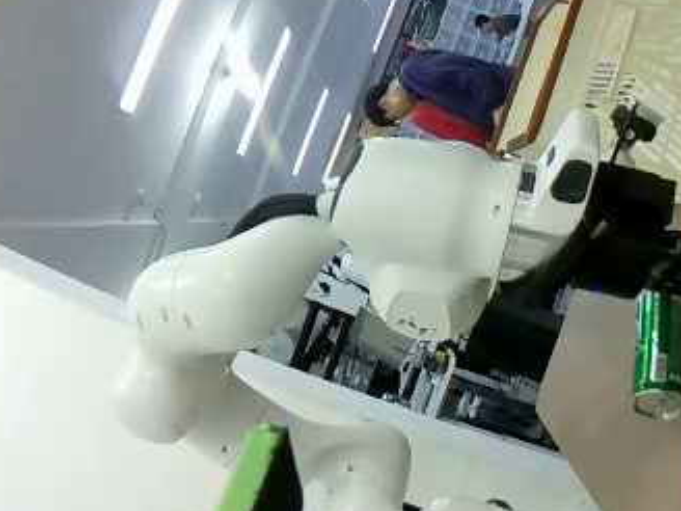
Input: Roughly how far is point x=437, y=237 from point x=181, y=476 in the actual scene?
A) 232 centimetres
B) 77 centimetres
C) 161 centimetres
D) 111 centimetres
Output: D) 111 centimetres
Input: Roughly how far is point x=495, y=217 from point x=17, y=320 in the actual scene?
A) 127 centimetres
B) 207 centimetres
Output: A) 127 centimetres
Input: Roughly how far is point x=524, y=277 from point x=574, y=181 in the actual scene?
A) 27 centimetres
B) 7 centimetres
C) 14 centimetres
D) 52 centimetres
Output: B) 7 centimetres
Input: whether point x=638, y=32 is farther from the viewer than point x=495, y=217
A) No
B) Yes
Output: B) Yes
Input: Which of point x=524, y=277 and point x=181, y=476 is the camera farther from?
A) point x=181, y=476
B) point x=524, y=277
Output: A) point x=181, y=476
